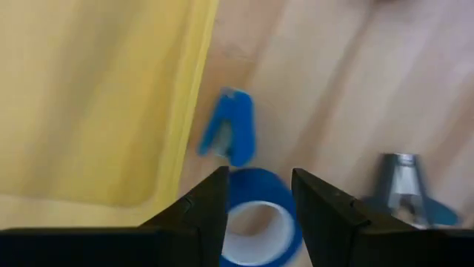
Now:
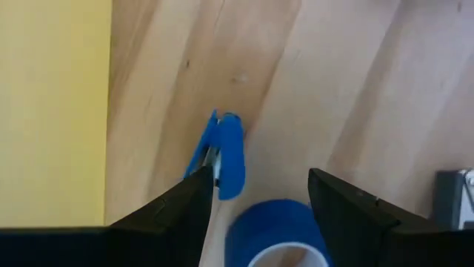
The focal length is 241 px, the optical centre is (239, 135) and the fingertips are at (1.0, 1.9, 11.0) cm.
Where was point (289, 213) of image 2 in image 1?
[263, 179]
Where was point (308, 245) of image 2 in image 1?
[277, 205]
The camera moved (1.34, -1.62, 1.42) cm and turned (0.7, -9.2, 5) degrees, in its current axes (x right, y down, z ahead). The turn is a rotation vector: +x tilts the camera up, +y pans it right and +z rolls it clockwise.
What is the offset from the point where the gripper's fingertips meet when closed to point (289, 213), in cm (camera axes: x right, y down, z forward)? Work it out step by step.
Match in image 1: (263, 179)
Lens distortion: small
Corrected for the turn = (263, 179) rotated by (-0.7, 9.2, -5) degrees = (307, 179)
Shift in y = 179 - 213 = -34 px
Pixels from centre = 179 - 135 = 44 px
Depth = (focal length * move down - pixels from centre * move ahead) / shift = (241 * (-1.62) - 44 * 1.42) / (-34) = (-390.42 - 62.48) / (-34) = -452.9 / (-34) = 13.3 cm
Right of the camera = (x - centre x) * depth / focal length = (289 - 239) * 13.3 / 241 = 2.8 cm
Down from the camera = (y - centre y) * depth / focal length = (213 - 135) * 13.3 / 241 = 4.3 cm
From the fingertips = (right, down, depth) - fingertips = (2.8, 4.3, 13.3) - (1.0, 1.9, 11.0) = (1.8, 2.4, 2.3) cm
Would the fingertips close on that exact spot? no
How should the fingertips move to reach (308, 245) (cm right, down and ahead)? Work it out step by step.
Match in image 1: (277, 205)
Lens distortion: small
Corrected for the turn = (277, 205) rotated by (-0.7, 9.2, -5) degrees = (325, 206)
Shift in y = 206 - 245 = -39 px
Pixels from centre = 206 - 135 = 71 px
Depth = (focal length * move down - pixels from centre * move ahead) / shift = (241 * (-1.62) - 71 * 1.42) / (-39) = (-390.42 - 100.82) / (-39) = -491.24 / (-39) = 12.6 cm
Right of the camera = (x - centre x) * depth / focal length = (308 - 239) * 12.6 / 241 = 3.6 cm
Down from the camera = (y - centre y) * depth / focal length = (245 - 135) * 12.6 / 241 = 5.8 cm
From the fingertips = (right, down, depth) - fingertips = (3.6, 5.8, 12.6) - (1.0, 1.9, 11.0) = (2.6, 3.9, 1.6) cm
Would the fingertips close on that exact spot? no
